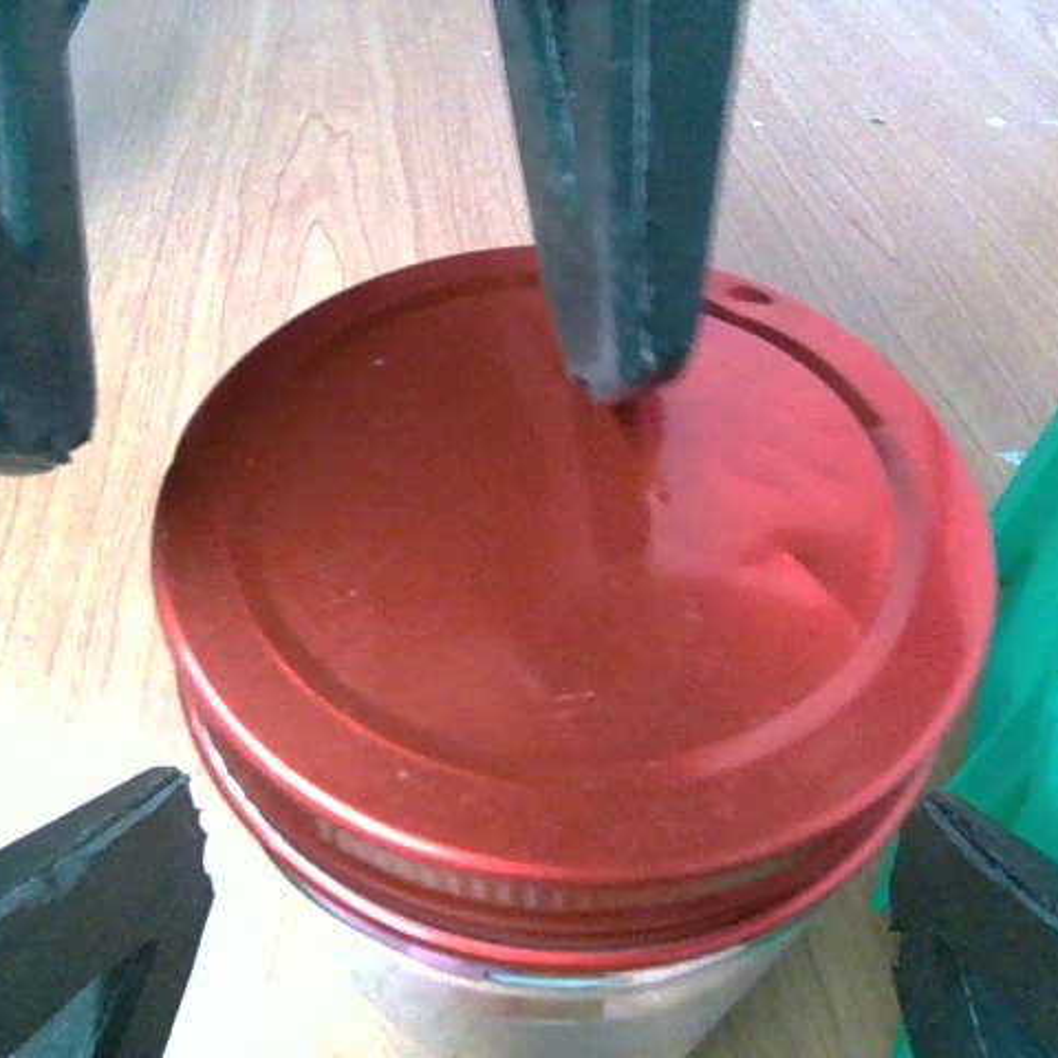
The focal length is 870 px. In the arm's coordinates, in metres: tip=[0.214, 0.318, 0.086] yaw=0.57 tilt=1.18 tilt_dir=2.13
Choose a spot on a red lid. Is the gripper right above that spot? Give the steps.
Red lid: pixel (655, 567)
Where the gripper would land: (555, 833)
Offset right in the picture ≈ 0.006 m
Offset up in the picture ≈ 0.001 m
Picture right, in the arm's axes = (cos(yaw), sin(yaw)) = (cos(0.57), sin(0.57)) = (0.842, 0.540)
Picture up, in the arm's axes = (-sin(yaw), cos(yaw)) = (-0.540, 0.842)
Move = offset right * picture right + offset up * picture up = 0.006 * (0.842, 0.540) + 0.001 * (-0.540, 0.842) = (0.005, 0.004) m
Target = tip + move = (0.214, 0.318) + (0.005, 0.004) = (0.219, 0.322) m
Length of the move = sqrt(0.005^2 + 0.004^2) = 0.006 m
Lined up (within 0.02 m)? 0.006 < 0.02, so yes
